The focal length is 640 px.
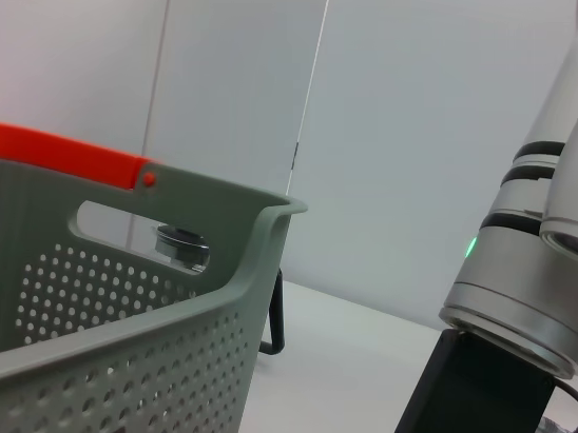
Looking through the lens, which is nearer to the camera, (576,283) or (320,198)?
(576,283)

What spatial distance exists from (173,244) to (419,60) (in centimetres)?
48.9

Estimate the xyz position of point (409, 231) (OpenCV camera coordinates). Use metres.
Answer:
(0.168, 0.021, 0.904)

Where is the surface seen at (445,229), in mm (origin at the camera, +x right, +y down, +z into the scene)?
(213, 17, 883)

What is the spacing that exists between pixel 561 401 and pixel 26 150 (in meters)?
0.591

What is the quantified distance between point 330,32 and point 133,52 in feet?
1.376

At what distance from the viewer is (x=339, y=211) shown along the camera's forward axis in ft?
3.110

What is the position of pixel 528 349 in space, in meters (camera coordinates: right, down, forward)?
(0.111, 0.062, 0.304)

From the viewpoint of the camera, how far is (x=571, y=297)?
1.016 ft

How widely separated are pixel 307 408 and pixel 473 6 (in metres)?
0.580

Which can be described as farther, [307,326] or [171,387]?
[307,326]

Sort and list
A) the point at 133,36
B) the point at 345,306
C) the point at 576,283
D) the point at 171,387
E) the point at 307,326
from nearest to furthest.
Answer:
the point at 171,387 < the point at 576,283 < the point at 133,36 < the point at 307,326 < the point at 345,306

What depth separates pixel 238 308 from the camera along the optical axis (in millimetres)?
303

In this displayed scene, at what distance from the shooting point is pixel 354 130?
933 mm

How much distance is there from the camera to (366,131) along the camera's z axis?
925 millimetres

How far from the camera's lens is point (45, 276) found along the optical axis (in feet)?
1.454

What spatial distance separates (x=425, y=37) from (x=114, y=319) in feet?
2.069

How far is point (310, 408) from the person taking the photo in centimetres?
54.9

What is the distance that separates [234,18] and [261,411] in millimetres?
572

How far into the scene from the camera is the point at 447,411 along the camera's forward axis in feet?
1.043

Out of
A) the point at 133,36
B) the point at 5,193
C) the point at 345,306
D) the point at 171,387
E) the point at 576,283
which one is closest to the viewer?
the point at 171,387

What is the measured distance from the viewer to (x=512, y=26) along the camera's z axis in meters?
0.837

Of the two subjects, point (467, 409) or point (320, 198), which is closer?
point (467, 409)
